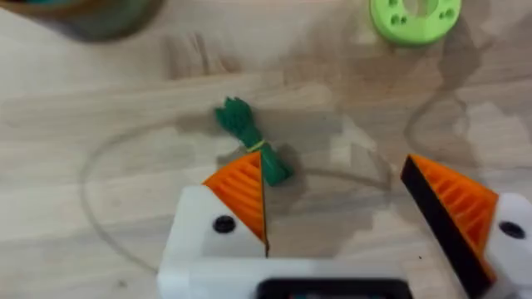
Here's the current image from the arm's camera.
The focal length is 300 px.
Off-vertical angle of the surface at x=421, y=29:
90 deg
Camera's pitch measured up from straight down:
5 deg
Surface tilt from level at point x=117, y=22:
83 deg
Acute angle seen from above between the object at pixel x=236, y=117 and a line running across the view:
51 deg
